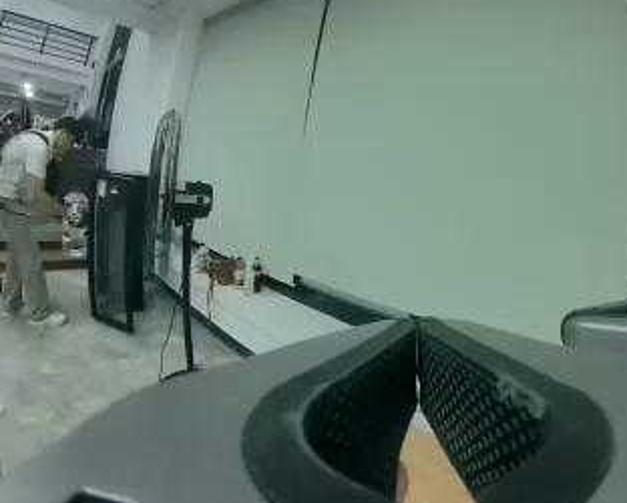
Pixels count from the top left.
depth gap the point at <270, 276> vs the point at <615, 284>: 1.34 m
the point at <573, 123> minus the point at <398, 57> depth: -0.48 m
